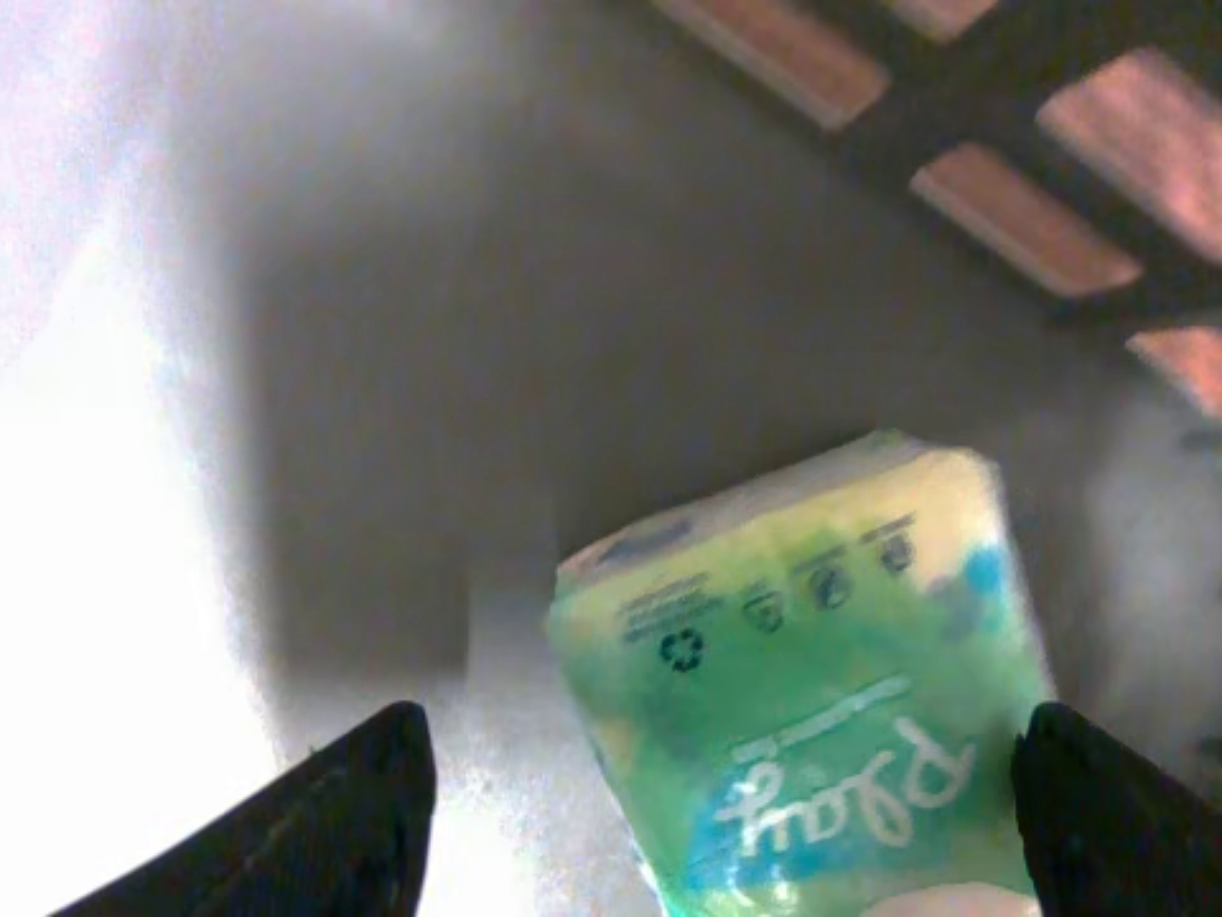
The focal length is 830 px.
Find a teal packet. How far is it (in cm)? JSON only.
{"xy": [795, 638], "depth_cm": 9.3}
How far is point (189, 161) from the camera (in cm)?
9.4
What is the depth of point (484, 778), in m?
0.112
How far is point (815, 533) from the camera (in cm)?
9.3
